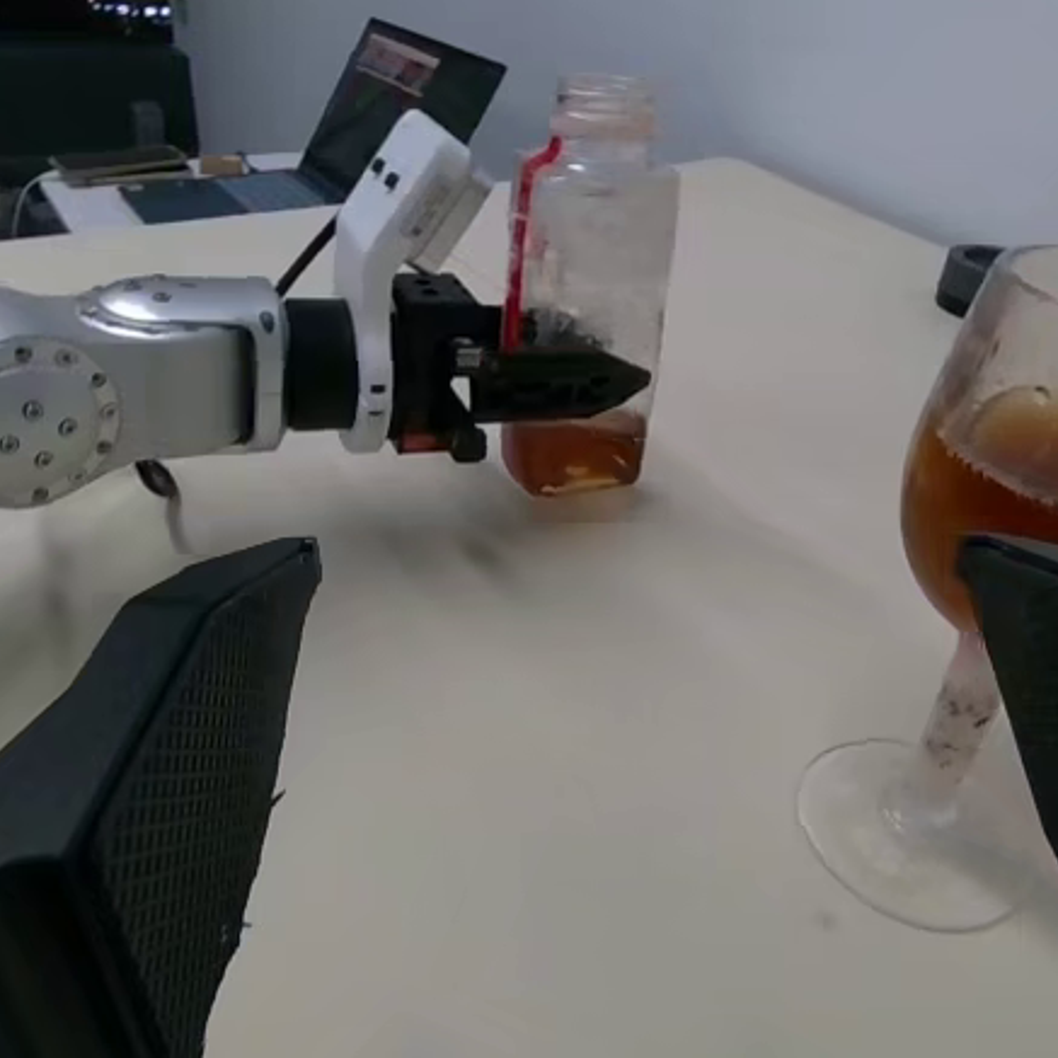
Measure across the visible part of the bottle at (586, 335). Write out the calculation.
Physical size ≈ 15.6 cm
Opposite edges: (576, 490), (603, 75)
Apparent size = sqrt((603 - 576)^2 + (490 - 75)^2) = 416 px
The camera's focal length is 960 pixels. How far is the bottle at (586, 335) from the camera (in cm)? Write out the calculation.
Distance = focal length * physical size / apparent size = 960 * 15.6 / 416 = 36.0 cm
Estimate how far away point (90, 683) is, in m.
0.068
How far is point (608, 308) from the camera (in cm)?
34.3
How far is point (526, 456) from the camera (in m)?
0.376
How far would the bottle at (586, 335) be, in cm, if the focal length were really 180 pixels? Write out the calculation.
Distance = focal length * physical size / apparent size = 180 * 15.6 / 416 = 6.8 cm
